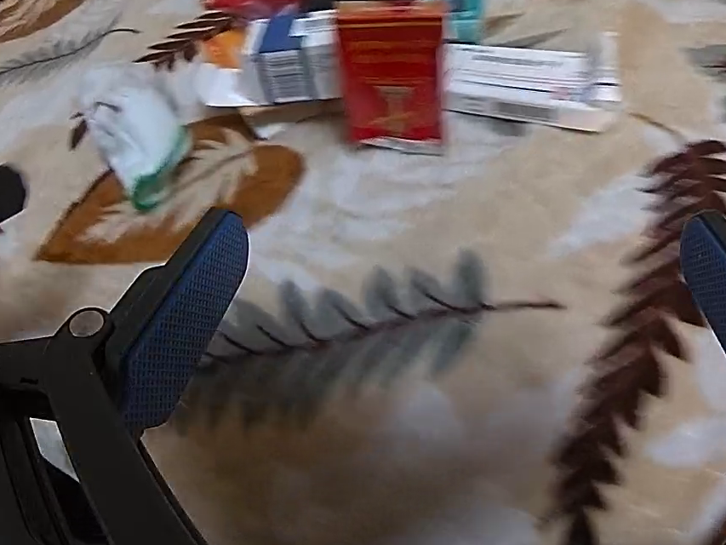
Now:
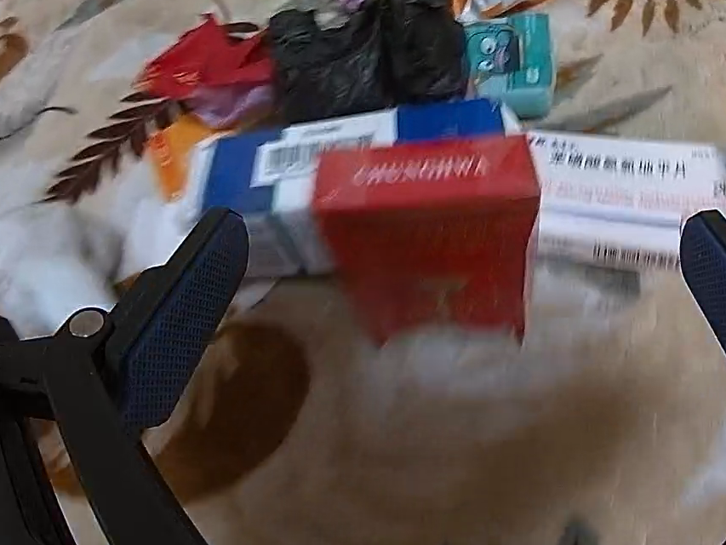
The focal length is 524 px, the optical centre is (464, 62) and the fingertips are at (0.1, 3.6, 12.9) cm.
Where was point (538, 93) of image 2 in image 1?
[471, 23]
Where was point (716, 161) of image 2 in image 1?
[582, 60]
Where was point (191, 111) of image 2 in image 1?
[242, 21]
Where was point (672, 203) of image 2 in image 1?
[549, 81]
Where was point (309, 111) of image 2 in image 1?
[326, 3]
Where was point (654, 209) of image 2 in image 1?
[536, 83]
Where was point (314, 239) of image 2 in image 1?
[322, 70]
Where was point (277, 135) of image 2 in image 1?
[306, 16]
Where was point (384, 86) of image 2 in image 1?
out of view
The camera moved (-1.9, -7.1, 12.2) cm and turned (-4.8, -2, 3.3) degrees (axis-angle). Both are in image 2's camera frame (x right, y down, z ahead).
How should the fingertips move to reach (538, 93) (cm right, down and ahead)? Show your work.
In image 1: (471, 23)
Lens distortion: small
Corrected for the turn = (471, 23) rotated by (4.8, 2, -3.3) degrees = (486, -22)
Parallax in y = -22 - 93 = -115 px
Pixels from centre = -22 - 62 = -84 px
Depth = (focal length * move down - pixels from centre * move ahead) / parallax = (524 * (-7.1) - (-84) * 12.2) / (-115) = (-3720.4 - (-1024.8)) / (-115) = -2695.6 / (-115) = 23.4 cm
Right of the camera = (x - centre x) * depth / focal length = (538 - 464) * 23.4 / 524 = 3.3 cm
Down from the camera = (y - centre y) * depth / focal length = (93 - 62) * 23.4 / 524 = 1.4 cm
From the fingertips = (right, down, depth) - fingertips = (3.3, 1.4, 23.4) - (0.1, 3.6, 12.9) = (3.2, -2.2, 10.5) cm
Between the fingers? no
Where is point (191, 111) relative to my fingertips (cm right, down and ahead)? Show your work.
In image 1: (242, 21)
Lens distortion: significant, but it mostly cancels in the depth
Corrected for the turn = (242, 21) rotated by (4.8, 2, -3.3) degrees = (258, -10)
Parallax in y = -10 - 111 = -121 px
Pixels from centre = -10 - 62 = -72 px
Depth = (focal length * move down - pixels from centre * move ahead) / parallax = (524 * (-7.1) - (-72) * 12.2) / (-121) = (-3720.4 - (-878.4)) / (-121) = -2842 / (-121) = 23.5 cm
Right of the camera ≈ -13.6 cm
Down from the camera ≈ 2.4 cm
From the fingertips = (right, down, depth) - fingertips = (-13.6, 2.4, 23.5) - (0.1, 3.6, 12.9) = (-13.7, -1.2, 10.6) cm
Between the fingers? no
